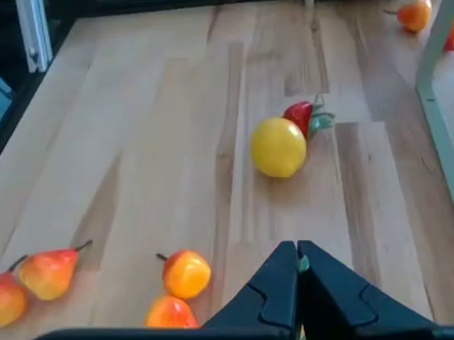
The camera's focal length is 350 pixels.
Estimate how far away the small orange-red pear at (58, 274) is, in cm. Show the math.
Real span ≈ 2.9 cm
Opposite edges: (53, 251), (63, 293)
Span in the image = √((63 - 53)² + (293 - 251)²) = 43 px
Distance from the camera = focal length · real span / span in the image = 350 · 2.9 / 43 = 23.6 cm
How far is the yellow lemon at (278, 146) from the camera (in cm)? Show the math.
Real span ≈ 4.5 cm
Opposite edges: (278, 117), (278, 176)
Span in the image = 176 - 117 = 59 px
Distance from the camera = focal length · real span / span in the image = 350 · 4.5 / 59 = 26.7 cm
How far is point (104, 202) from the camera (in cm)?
28.5
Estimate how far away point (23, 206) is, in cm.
29.0
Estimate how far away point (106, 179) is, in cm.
29.8
